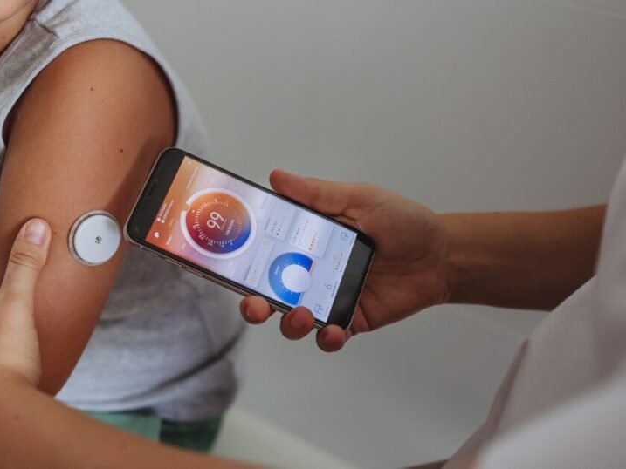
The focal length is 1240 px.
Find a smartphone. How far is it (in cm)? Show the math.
Position in the image: (250, 238)
Edges: (142, 191), (361, 288)
Apparent span = √((361 - 142)² + (288 - 191)²) = 240 px
Real span ≈ 14.0 cm
Distance = focal length · real span / apparent span = 1240 · 14.0 / 240 = 72.3 cm
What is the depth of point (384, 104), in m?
0.85
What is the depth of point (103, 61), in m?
0.71
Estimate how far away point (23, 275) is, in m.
0.67
